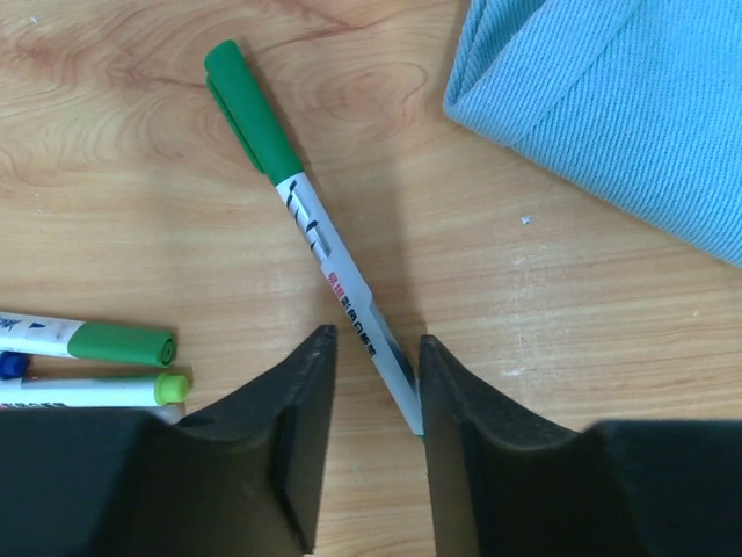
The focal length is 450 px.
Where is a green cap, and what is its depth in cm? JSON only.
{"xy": [240, 99], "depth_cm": 13.0}
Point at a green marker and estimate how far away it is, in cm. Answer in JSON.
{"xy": [24, 333], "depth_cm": 14.7}
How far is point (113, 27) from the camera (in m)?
0.138
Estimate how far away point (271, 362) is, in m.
0.157
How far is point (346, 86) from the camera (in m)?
0.139
